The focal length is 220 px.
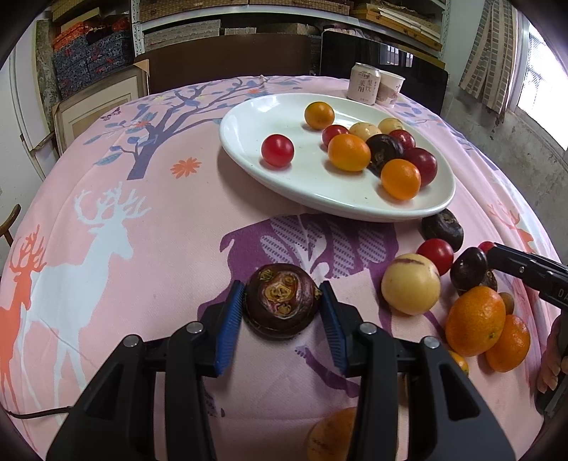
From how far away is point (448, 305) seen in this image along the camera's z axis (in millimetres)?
123

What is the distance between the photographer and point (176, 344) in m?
0.066

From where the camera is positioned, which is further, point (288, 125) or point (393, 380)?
point (288, 125)

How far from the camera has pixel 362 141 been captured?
0.179 meters

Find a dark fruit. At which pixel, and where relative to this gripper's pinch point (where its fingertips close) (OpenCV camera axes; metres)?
[282,305], offset (0.001, 0.001, -0.027)

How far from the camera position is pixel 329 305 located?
96 millimetres

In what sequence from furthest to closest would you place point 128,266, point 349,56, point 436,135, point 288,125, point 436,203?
point 349,56 > point 436,135 > point 288,125 > point 436,203 > point 128,266

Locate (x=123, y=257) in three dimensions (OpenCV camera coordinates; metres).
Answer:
(-0.120, 0.018, 0.134)

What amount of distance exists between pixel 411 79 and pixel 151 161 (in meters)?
1.636

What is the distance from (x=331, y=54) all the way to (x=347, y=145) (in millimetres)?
3143

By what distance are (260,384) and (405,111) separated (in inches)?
22.32

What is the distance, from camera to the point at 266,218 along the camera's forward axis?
0.166 metres

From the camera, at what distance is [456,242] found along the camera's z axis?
142mm

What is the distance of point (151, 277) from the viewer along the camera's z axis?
128 mm

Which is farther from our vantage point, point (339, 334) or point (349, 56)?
point (349, 56)

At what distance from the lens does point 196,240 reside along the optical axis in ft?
0.493

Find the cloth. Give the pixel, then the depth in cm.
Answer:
[149,227], 15.5 cm

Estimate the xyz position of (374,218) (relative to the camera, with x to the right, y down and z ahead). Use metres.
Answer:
(0.061, -0.010, 0.134)

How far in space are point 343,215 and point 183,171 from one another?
0.159 meters
